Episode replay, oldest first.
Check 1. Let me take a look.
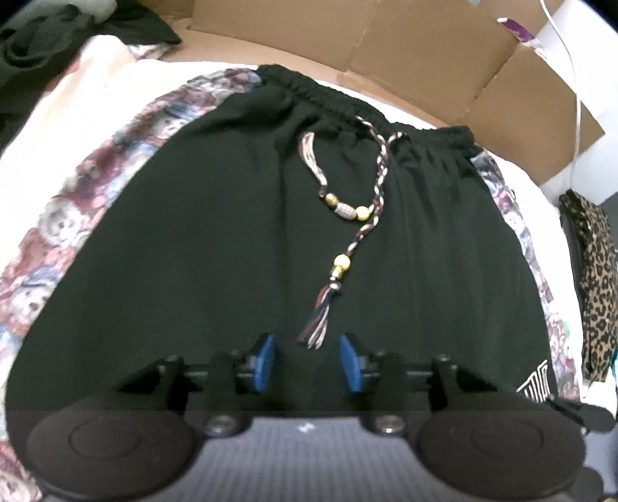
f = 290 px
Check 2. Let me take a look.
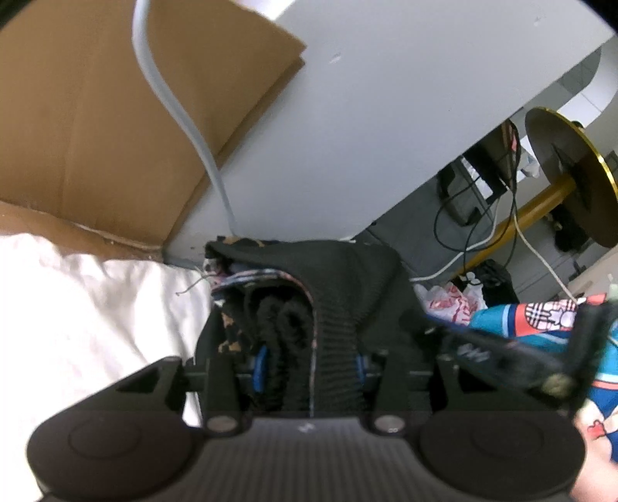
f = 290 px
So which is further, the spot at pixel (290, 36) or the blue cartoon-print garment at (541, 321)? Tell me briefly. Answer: Farther: the blue cartoon-print garment at (541, 321)
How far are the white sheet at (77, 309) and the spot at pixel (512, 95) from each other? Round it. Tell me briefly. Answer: Close to 42 centimeters.
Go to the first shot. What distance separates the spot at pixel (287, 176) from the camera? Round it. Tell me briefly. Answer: 22 centimeters from the camera.
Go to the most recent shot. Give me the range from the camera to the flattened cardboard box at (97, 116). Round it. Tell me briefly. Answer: Estimated at 13 centimeters.
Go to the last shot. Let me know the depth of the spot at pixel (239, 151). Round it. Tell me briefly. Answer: Estimated at 20 centimeters.
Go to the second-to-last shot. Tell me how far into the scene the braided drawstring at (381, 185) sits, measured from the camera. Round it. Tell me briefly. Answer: 23 centimeters or so.
